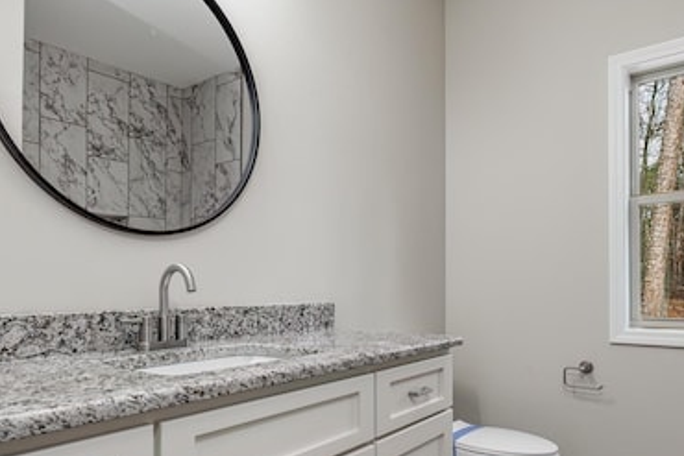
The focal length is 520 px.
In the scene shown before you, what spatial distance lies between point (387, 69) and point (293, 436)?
73.7 inches

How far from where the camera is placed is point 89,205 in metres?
1.34

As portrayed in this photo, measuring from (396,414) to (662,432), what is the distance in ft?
4.77

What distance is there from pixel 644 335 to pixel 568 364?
34 cm

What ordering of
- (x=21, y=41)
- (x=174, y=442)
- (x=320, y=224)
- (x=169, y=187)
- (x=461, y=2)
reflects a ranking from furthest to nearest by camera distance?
(x=461, y=2) → (x=320, y=224) → (x=169, y=187) → (x=21, y=41) → (x=174, y=442)

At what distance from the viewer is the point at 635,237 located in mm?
2308

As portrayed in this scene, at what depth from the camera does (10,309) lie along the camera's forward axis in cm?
116

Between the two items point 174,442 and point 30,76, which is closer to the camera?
point 174,442

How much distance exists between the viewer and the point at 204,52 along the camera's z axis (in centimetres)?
168

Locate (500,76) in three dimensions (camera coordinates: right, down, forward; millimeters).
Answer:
(803, -751, 2707)

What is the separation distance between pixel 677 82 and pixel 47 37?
241 cm

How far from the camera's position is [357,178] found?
87.7 inches

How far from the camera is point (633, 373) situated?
7.06 feet

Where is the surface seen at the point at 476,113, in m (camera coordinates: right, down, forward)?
(0.70, -0.58, 2.77)

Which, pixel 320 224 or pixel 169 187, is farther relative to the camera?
pixel 320 224

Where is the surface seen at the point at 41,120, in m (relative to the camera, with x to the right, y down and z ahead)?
(-0.71, -0.25, 1.27)

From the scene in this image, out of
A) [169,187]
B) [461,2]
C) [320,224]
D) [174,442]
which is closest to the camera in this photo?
[174,442]

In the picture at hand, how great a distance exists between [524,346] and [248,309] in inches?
57.6

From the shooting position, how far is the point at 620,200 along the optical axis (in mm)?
2269

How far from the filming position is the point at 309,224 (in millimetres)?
1974

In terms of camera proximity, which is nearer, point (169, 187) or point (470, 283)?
point (169, 187)

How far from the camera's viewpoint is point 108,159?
1.41 metres

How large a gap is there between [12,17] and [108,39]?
0.24 metres
